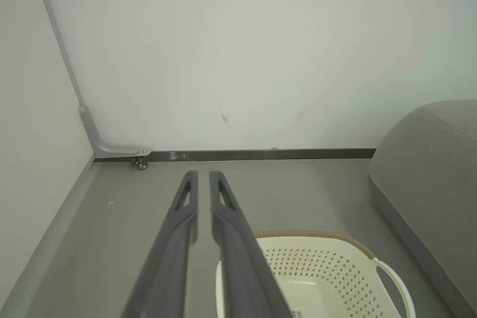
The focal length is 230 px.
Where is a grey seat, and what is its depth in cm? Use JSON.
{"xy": [437, 162], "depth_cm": 45.3}
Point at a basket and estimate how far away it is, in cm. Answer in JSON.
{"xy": [322, 265], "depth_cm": 48.7}
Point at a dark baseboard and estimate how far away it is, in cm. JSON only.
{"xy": [275, 154], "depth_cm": 90.1}
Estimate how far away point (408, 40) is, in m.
0.660
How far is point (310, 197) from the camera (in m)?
0.739
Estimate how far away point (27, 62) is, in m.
0.537
